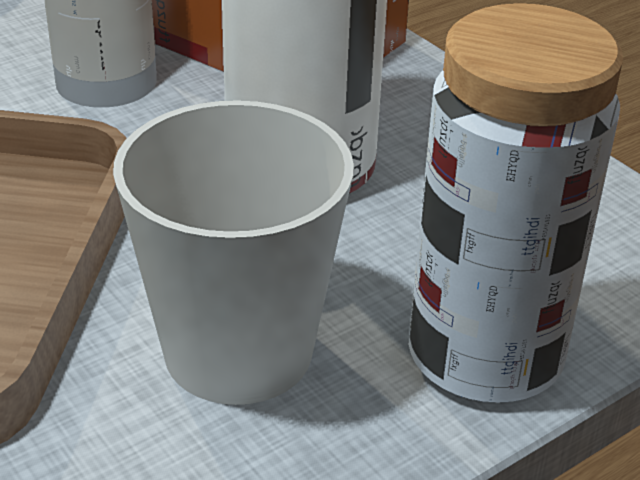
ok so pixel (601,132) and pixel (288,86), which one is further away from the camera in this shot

pixel (288,86)

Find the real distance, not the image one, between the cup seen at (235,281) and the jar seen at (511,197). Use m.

0.093

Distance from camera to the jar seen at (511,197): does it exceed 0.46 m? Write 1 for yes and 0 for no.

0

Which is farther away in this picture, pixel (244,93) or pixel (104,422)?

pixel (244,93)

